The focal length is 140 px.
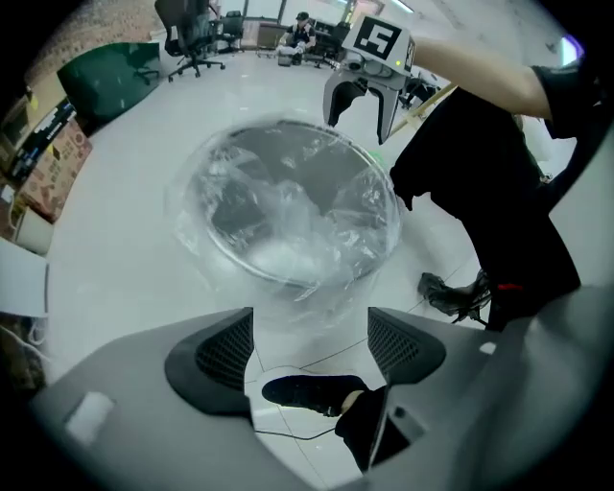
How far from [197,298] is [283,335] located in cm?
26.0

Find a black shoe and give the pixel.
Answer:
(313, 390)

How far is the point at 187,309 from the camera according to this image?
1.013 ft

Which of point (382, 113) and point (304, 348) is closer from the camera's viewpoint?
point (382, 113)

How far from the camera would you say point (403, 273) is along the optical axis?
535 millimetres

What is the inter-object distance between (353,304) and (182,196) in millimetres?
691

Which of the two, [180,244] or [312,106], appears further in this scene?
[312,106]

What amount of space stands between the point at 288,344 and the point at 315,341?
0.08 m

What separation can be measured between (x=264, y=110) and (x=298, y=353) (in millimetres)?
1168

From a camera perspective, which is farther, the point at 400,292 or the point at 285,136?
the point at 400,292

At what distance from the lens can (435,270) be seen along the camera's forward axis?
1.954 feet

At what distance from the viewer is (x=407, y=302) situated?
0.49 metres

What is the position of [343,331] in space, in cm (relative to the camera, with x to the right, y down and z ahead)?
(10.7, 28.1, 40.0)

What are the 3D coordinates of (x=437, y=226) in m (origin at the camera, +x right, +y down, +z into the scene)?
(0.798, -0.088, 0.724)

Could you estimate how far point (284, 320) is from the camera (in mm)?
369

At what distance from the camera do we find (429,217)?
28.52 inches

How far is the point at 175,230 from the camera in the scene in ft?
1.19

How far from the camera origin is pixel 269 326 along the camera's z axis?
35.3cm
